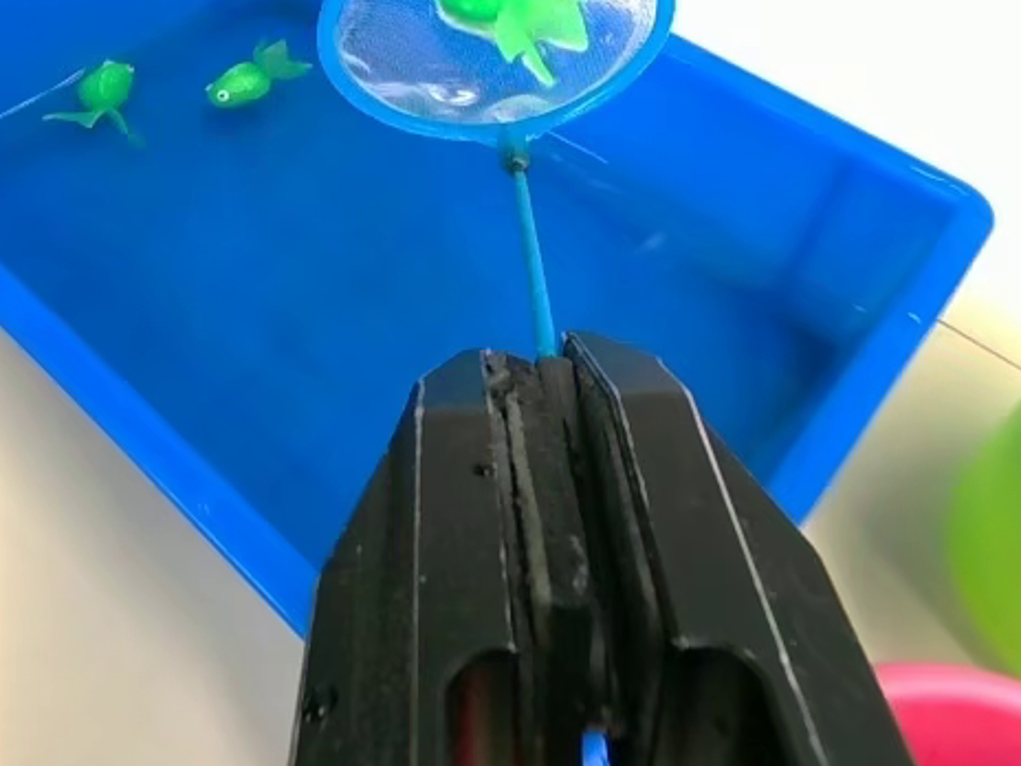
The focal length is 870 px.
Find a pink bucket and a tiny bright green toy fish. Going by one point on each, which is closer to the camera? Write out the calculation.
Pink bucket: pixel (1015, 760), depth ≈ 14.4 cm
Tiny bright green toy fish: pixel (106, 89), depth ≈ 31.6 cm
Comparison: 14.4 < 31.6
Closer to the camera: pink bucket
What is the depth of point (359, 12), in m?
0.185
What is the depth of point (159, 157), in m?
0.308
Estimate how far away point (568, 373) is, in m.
0.084
